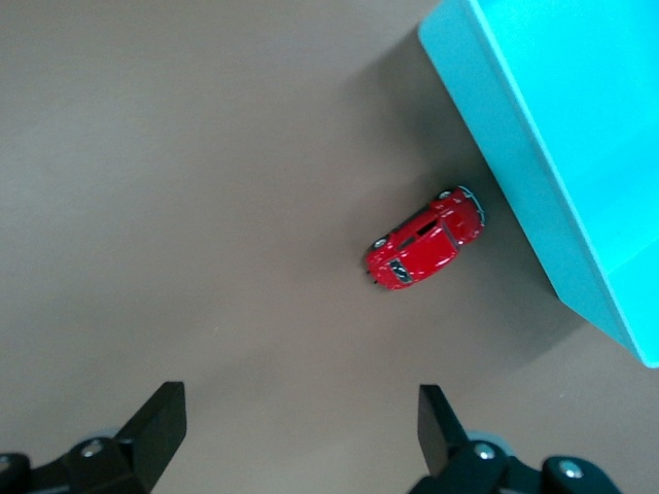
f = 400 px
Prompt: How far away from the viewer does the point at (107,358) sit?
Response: 338 mm

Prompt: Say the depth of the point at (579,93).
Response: 341 mm

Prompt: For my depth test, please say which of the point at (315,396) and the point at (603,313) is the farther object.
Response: the point at (315,396)

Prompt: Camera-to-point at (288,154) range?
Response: 317 mm

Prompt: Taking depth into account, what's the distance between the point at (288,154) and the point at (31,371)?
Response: 281 mm

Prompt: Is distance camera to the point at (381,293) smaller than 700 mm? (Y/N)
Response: Y

